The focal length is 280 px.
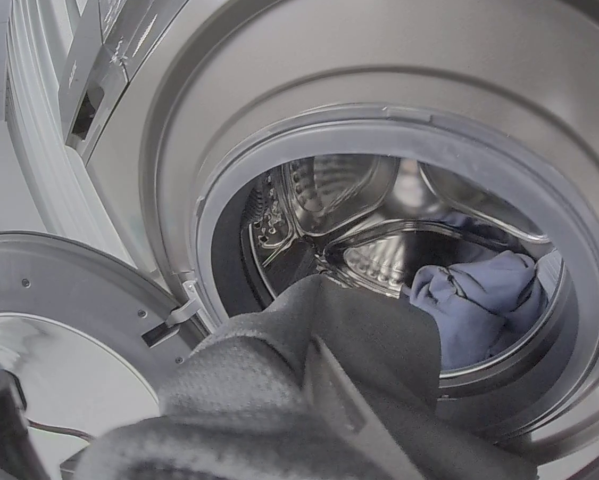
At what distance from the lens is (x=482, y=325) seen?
316 millimetres

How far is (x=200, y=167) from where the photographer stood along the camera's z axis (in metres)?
0.198

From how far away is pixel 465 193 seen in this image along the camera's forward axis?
37.3 cm

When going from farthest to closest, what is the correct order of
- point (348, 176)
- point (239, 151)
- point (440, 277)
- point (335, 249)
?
point (335, 249) → point (348, 176) → point (440, 277) → point (239, 151)

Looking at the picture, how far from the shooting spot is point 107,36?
144 mm

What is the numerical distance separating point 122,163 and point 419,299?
40.9 cm

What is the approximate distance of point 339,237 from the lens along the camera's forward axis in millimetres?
546

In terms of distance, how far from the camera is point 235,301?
29.3cm

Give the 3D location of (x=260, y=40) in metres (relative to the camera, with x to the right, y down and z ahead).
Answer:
(-0.019, -0.104, 0.120)

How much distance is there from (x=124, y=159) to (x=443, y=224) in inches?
17.45

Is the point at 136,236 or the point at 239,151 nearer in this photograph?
the point at 239,151

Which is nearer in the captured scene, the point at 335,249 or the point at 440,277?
the point at 440,277

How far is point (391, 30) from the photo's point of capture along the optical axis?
0.093 metres

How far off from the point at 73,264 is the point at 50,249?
0.034 meters

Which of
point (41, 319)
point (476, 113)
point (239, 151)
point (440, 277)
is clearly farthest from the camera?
point (440, 277)

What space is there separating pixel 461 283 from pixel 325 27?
1.220 ft

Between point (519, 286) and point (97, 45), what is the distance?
52.7 cm

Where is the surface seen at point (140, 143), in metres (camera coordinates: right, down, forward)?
(-0.137, -0.079, 0.204)

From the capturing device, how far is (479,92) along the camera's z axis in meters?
0.093

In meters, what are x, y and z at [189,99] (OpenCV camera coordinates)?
(-0.076, -0.095, 0.165)

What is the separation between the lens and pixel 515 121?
92mm

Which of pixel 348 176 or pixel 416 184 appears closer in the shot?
pixel 416 184

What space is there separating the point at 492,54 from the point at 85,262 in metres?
0.353
